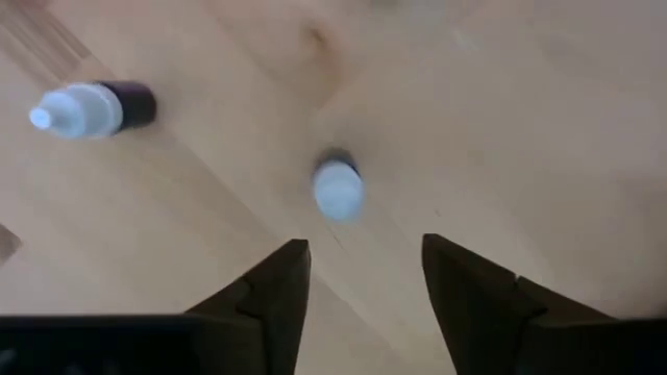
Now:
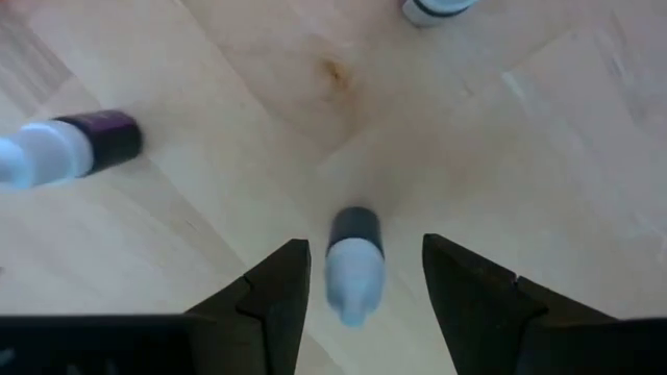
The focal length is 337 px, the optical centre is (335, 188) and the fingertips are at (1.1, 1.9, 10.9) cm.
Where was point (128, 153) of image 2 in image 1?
[146, 118]
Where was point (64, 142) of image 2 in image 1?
[103, 99]
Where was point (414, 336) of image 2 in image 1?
[399, 262]
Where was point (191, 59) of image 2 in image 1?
[196, 33]
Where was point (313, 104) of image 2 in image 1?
[302, 67]
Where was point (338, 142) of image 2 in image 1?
[324, 97]
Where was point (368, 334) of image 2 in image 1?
[360, 260]
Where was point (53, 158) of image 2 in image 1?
[97, 112]
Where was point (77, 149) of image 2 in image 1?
[113, 106]
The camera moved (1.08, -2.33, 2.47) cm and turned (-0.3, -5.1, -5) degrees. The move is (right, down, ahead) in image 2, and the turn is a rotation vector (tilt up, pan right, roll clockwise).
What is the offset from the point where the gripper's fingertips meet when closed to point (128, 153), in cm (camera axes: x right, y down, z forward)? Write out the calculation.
Match in image 1: (146, 118)
Lens distortion: small
Corrected for the turn = (146, 118) rotated by (0.3, 5.1, 5) degrees = (190, 105)
Parallax in x = 190 - 128 = 62 px
Pixels from centre = 190 - 335 = -145 px
Depth = (focal length * move right - pixels from centre * move ahead) / parallax = (337 * 1.08 - (-145) * 2.47) / 62 = (363.96 - (-358.15)) / 62 = 722.11 / 62 = 11.6 cm
Right of the camera = (x - centre x) * depth / focal length = (128 - 335) * 11.6 / 337 = -7.1 cm
Down from the camera = (y - centre y) * depth / focal length = (153 - 188) * 11.6 / 337 = -1.2 cm
Offset = (right, down, depth) - fingertips = (-7.1, -1.2, 11.6) - (1.1, 1.9, 10.9) = (-8.2, -3.1, 0.7) cm
Between the fingers? no
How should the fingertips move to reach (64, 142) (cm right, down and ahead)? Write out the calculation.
Match in image 1: (103, 99)
Lens distortion: small
Corrected for the turn = (103, 99) rotated by (0.3, 5.1, 5) degrees = (152, 84)
Parallax in x = 152 - 64 = 88 px
Pixels from centre = 152 - 335 = -183 px
Depth = (focal length * move right - pixels from centre * move ahead) / parallax = (337 * 1.08 - (-183) * 2.47) / 88 = (363.96 - (-452.01)) / 88 = 815.97 / 88 = 9.3 cm
Right of the camera: about -7.6 cm
Down from the camera: about -1.3 cm
Offset = (right, down, depth) - fingertips = (-7.6, -1.3, 9.3) - (1.1, 1.9, 10.9) = (-8.7, -3.2, -1.6) cm
Between the fingers? no
